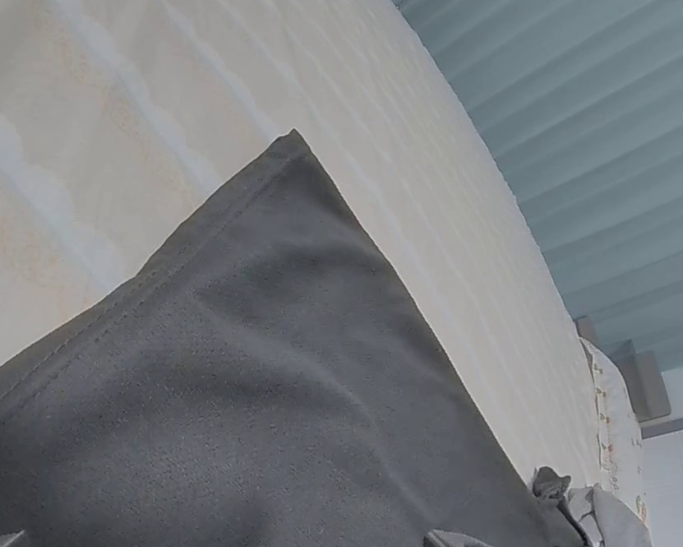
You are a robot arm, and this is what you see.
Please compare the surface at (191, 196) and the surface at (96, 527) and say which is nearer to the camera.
The surface at (96, 527)
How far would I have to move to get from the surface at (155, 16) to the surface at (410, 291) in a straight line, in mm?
245 mm
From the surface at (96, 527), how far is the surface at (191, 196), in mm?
136 mm
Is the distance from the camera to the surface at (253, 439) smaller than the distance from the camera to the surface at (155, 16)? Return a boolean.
True
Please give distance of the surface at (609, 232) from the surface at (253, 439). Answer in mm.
1678 mm
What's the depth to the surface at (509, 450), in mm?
398 mm
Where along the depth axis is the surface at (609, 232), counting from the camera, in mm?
1482 mm
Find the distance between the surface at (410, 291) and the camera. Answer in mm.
321 mm
